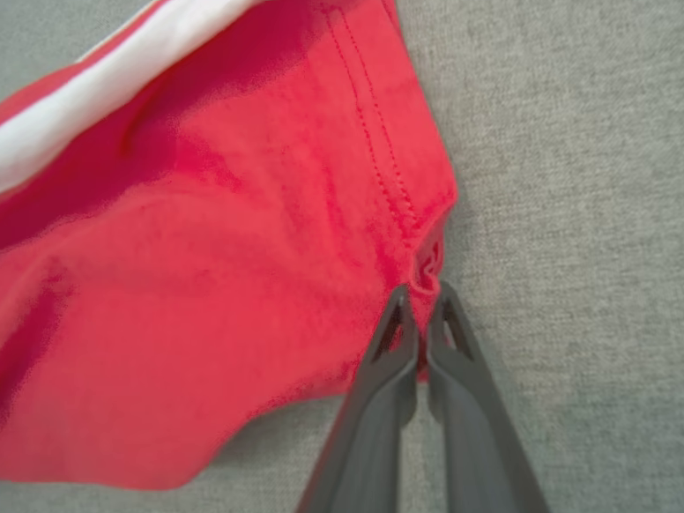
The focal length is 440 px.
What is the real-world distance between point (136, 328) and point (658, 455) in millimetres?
150

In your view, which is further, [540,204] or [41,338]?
[41,338]

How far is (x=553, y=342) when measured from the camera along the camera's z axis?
9.8 centimetres

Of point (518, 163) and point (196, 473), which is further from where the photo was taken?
point (196, 473)

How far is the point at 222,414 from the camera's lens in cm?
13.0

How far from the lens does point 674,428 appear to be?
0.278 ft

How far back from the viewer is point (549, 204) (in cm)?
10.4

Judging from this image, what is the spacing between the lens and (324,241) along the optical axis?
0.12 metres

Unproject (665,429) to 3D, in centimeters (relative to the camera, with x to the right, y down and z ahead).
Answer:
(7.1, 3.8, 8.5)

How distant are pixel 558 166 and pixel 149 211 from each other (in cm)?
12.1

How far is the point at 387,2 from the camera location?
0.435ft

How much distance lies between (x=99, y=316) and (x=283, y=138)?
0.09 meters

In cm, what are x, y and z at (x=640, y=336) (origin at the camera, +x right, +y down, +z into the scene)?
(6.8, 1.8, 9.0)

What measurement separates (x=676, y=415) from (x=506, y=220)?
0.192 ft

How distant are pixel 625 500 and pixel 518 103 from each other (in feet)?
0.33

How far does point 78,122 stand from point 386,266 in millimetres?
96

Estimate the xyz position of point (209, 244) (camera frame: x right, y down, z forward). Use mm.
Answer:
(-38, -4, 134)

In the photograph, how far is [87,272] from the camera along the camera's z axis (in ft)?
0.51

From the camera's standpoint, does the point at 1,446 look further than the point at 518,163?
Yes

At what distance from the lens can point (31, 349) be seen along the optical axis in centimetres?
16.6

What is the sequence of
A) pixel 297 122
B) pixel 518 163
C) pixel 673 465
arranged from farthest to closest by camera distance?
pixel 297 122
pixel 518 163
pixel 673 465

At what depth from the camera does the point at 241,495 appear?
0.428 ft

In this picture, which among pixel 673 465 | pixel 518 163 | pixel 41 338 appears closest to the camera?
pixel 673 465
